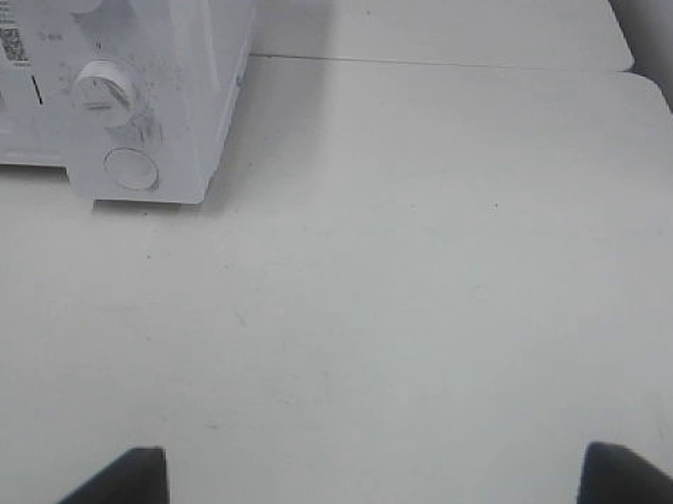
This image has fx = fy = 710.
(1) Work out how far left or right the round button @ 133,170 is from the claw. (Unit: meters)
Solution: Approximately 0.159 m to the left.
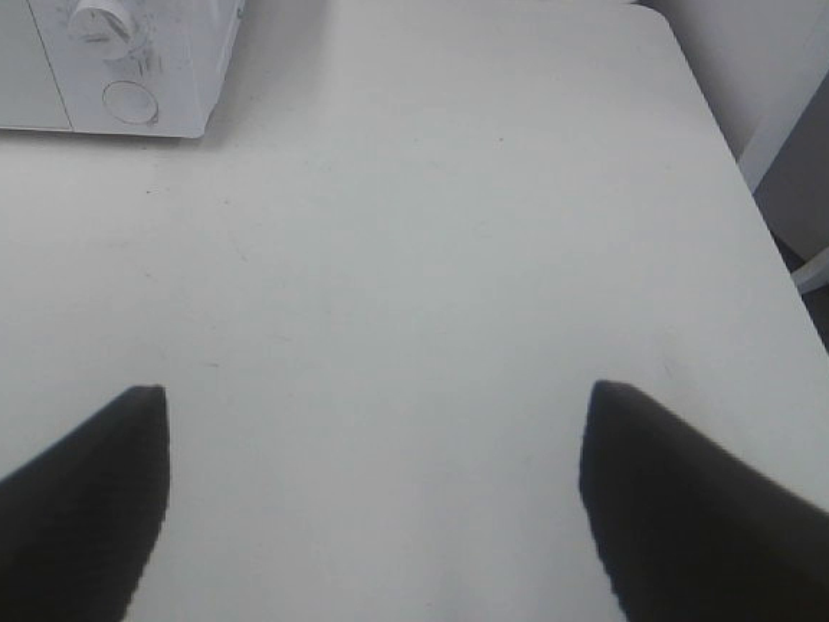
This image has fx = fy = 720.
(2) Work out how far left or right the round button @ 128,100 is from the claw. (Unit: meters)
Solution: Approximately 0.161 m to the left.
